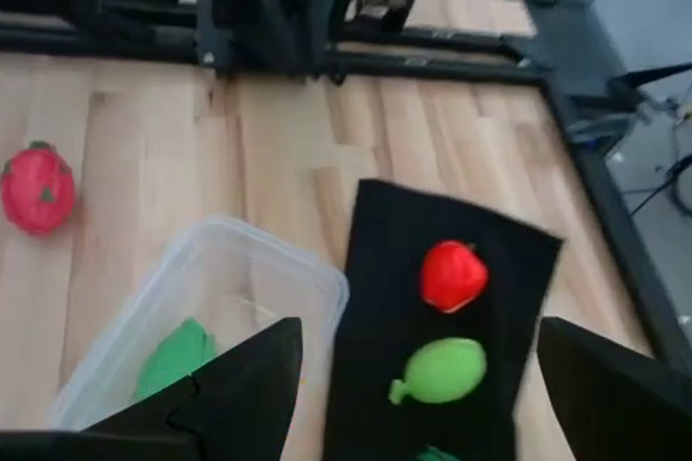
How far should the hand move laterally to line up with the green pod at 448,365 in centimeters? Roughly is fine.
4 to the right
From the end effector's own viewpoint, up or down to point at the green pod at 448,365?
down
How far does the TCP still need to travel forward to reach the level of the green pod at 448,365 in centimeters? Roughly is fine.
21
